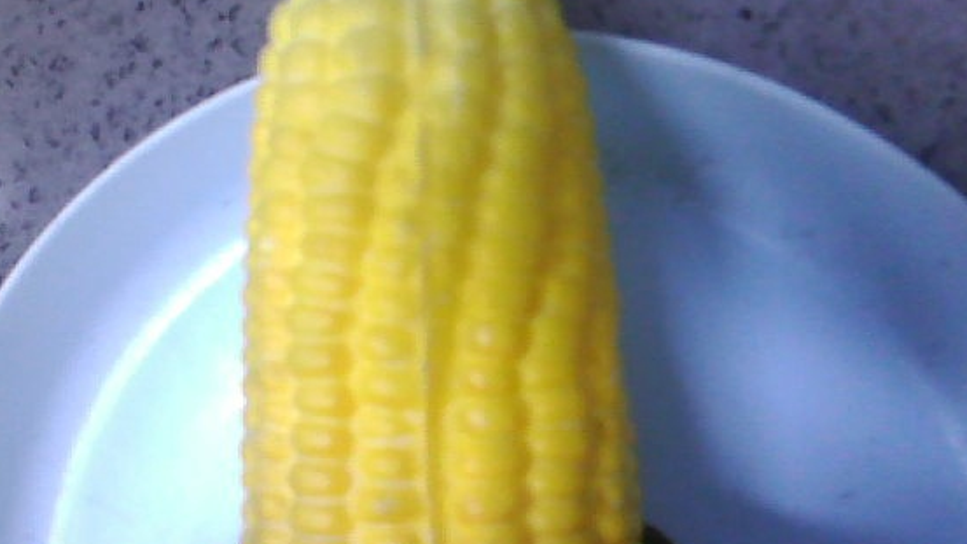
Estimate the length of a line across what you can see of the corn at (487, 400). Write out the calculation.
Physical size ≈ 4.1 cm
Opposite edges: (246, 412), (621, 394)
Apparent size = √((621 − 246)² + (412 − 394)²) = 375 px
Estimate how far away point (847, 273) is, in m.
0.119
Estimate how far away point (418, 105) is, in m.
0.087
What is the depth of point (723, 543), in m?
0.128
